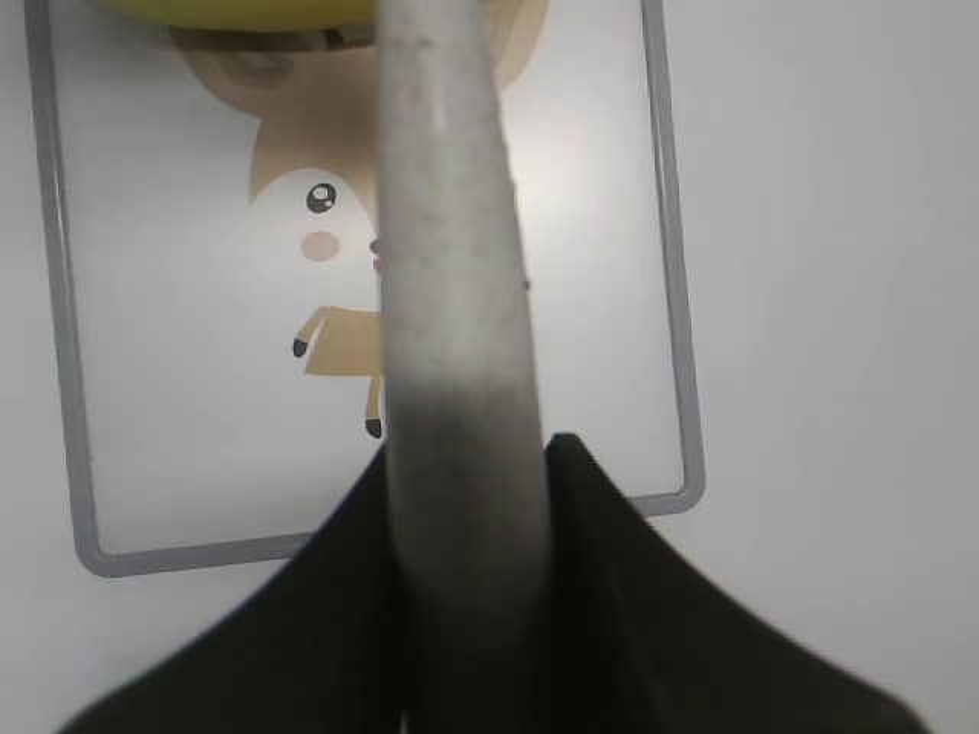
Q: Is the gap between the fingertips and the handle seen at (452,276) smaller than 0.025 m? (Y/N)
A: N
